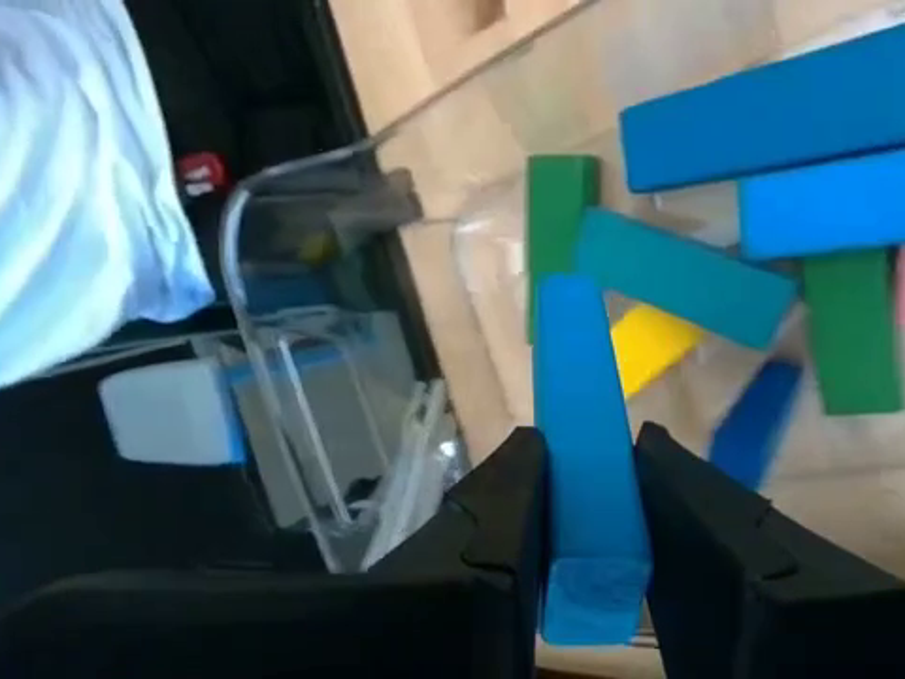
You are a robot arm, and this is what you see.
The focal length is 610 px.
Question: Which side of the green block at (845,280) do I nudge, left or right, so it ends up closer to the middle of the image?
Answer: right

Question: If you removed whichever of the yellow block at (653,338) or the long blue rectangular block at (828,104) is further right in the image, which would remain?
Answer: the yellow block

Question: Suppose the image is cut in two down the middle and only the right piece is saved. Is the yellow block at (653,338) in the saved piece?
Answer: yes

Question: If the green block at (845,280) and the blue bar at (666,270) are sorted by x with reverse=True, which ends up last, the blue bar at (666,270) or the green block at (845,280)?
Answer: the blue bar

